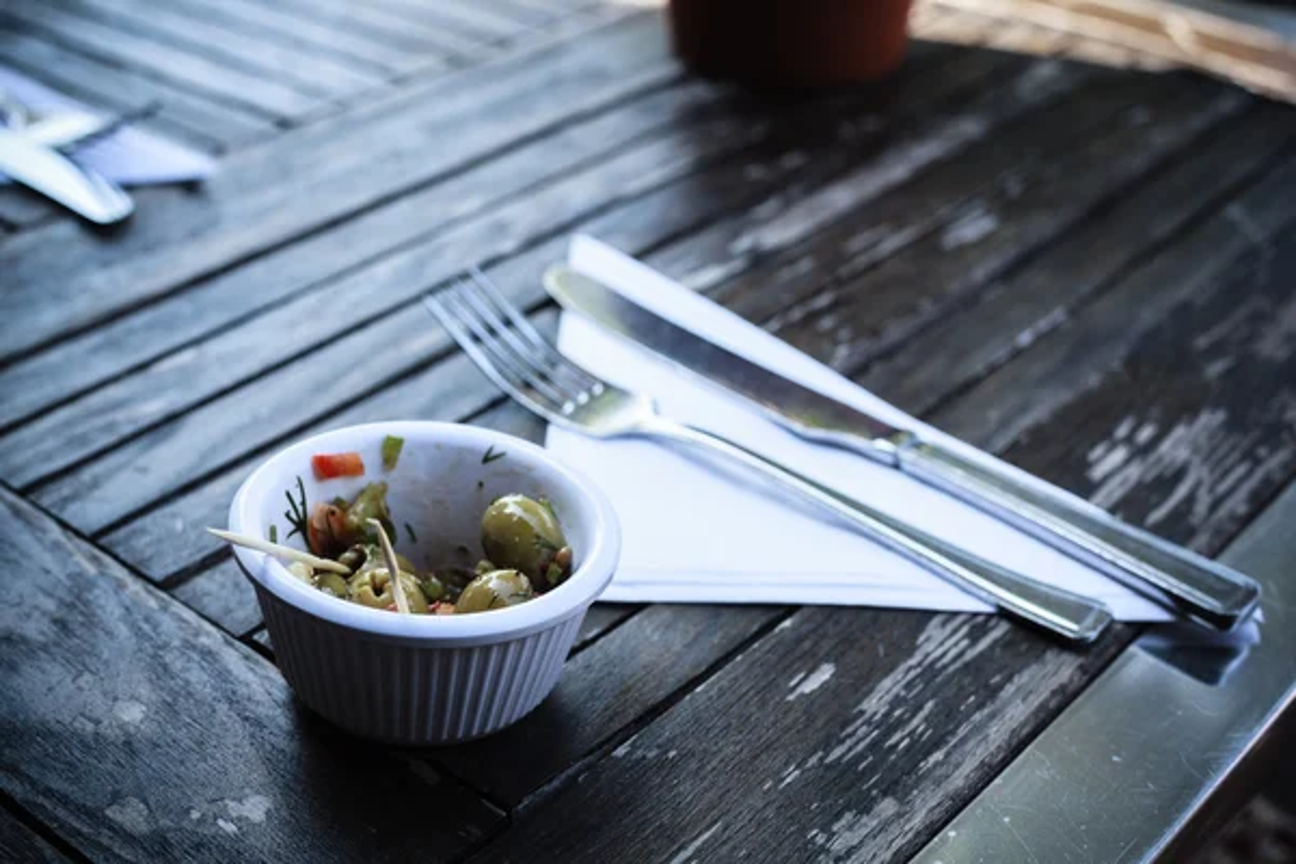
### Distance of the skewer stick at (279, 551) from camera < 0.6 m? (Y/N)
Y

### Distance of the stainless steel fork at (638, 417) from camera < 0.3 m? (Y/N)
N

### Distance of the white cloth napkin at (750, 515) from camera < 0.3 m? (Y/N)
N

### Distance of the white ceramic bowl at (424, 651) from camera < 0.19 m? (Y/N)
N

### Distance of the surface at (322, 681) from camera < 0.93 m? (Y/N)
Y

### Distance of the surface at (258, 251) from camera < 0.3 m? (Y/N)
N

